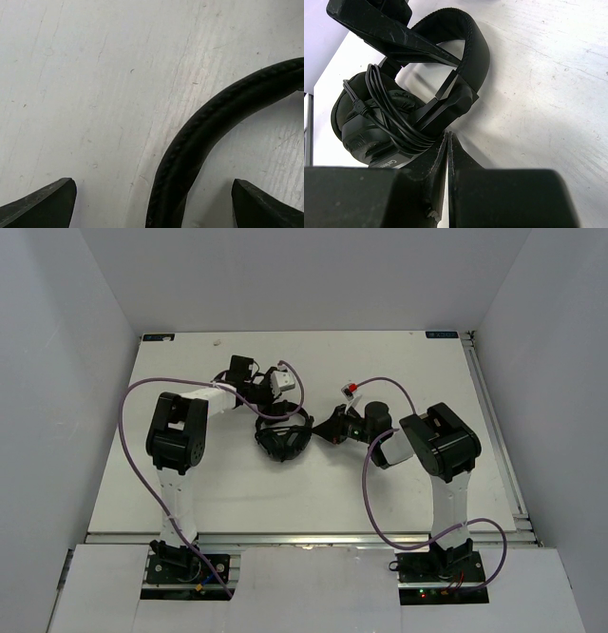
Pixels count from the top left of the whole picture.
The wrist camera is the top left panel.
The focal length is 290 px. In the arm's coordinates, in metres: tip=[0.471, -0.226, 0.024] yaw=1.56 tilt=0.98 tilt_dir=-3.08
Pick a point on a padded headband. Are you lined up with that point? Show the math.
Padded headband: pixel (180, 159)
Where the gripper would land, going straight down: (154, 186)
Error right in the picture ≈ 0.016 m
Error up in the picture ≈ 0.012 m
Picture right, in the arm's axes = (cos(yaw), sin(yaw)) = (cos(1.56), sin(1.56)) = (0.011, 1.000)
Picture up, in the arm's axes = (-sin(yaw), cos(yaw)) = (-1.000, 0.011)
Move = error right · picture right + error up · picture up = 0.016 · (0.011, 1.000) + 0.012 · (-1.000, 0.011) = (-0.012, 0.016) m
New position = tip + move = (0.471, -0.226) + (-0.012, 0.016) = (0.459, -0.210) m
Distance to move = √((-0.012)² + 0.016²) = 0.02000 m
Lined up (within 0.02 m)? 0.02000 ≥ 0.02, so no
